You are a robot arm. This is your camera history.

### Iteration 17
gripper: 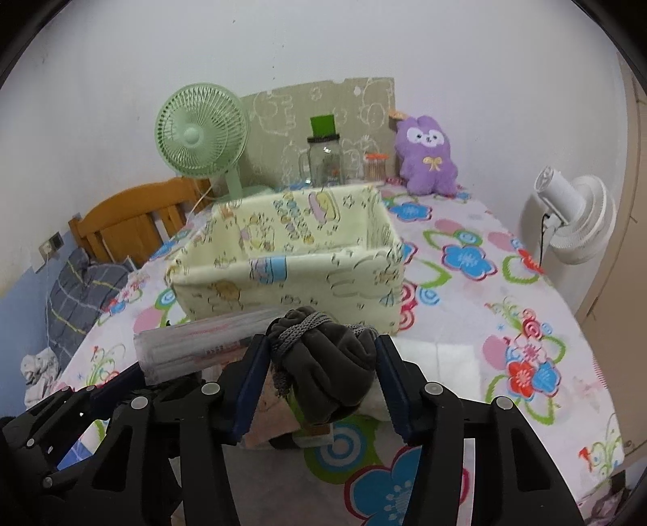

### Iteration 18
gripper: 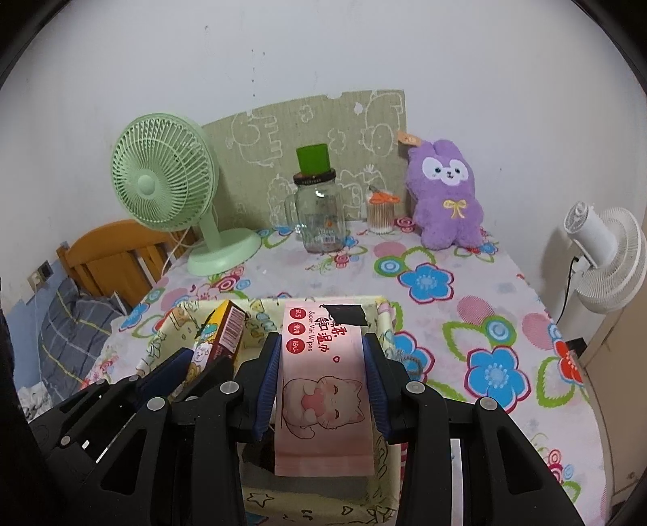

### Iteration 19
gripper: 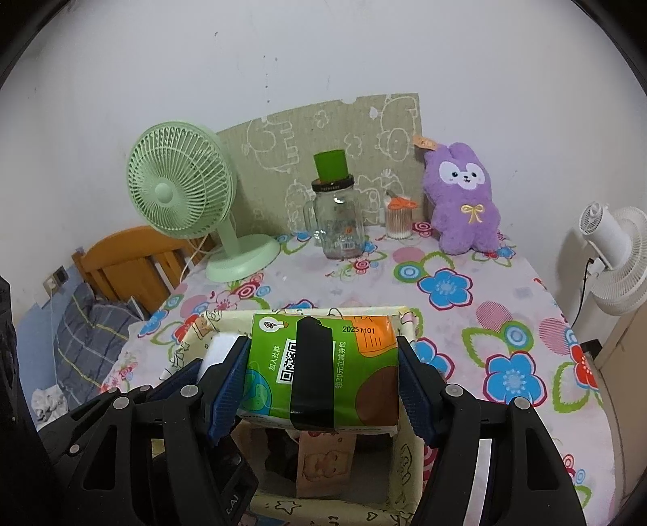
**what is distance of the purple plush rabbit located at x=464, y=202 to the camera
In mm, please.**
Roughly 354 millimeters.

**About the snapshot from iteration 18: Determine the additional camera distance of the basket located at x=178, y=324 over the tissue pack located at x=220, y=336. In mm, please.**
Just about 56 millimeters.

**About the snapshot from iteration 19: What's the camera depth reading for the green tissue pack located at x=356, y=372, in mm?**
Somewhere near 99 millimeters.

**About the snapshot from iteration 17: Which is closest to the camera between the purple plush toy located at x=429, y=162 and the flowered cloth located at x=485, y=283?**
The flowered cloth is the nearer one.

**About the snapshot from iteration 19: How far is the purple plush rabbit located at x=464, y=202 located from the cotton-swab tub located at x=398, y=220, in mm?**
Around 132 millimeters.

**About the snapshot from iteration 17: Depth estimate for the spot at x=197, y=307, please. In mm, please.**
Roughly 197 millimeters.

